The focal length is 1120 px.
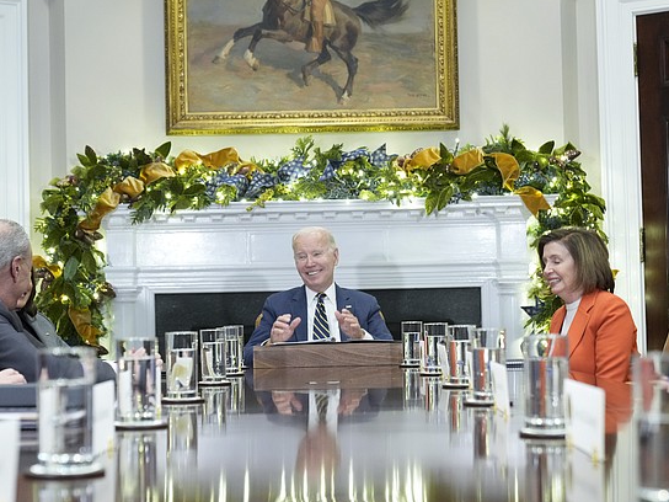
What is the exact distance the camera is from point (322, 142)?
21.6 ft

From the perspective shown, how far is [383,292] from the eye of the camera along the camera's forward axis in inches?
248

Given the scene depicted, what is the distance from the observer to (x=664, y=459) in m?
1.14

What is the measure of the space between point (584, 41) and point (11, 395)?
5143 millimetres

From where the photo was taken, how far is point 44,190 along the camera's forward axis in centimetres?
630

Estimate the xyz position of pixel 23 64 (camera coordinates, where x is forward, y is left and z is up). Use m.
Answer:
(6.46, 1.81, 1.09)

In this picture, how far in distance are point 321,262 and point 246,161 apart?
1.59 m

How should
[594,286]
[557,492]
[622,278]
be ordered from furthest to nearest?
[622,278], [594,286], [557,492]

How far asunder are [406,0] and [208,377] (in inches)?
153

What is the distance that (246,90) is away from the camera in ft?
21.4

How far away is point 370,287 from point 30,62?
2.41 m

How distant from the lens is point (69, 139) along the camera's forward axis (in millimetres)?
6436

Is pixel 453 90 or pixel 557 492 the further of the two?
pixel 453 90

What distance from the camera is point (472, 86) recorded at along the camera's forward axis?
6544 millimetres

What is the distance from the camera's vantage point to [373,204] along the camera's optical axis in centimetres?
617

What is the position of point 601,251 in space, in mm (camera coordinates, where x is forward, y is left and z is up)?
(3914, -934, -2)

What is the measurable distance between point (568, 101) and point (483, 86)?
495 mm

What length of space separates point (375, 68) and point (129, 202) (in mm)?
1631

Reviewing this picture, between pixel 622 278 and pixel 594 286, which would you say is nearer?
pixel 594 286

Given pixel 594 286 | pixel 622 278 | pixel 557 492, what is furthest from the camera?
pixel 622 278

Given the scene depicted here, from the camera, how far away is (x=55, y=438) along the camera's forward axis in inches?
56.3

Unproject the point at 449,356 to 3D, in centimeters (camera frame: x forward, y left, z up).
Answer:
(298, -31, -28)

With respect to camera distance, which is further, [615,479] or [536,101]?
[536,101]
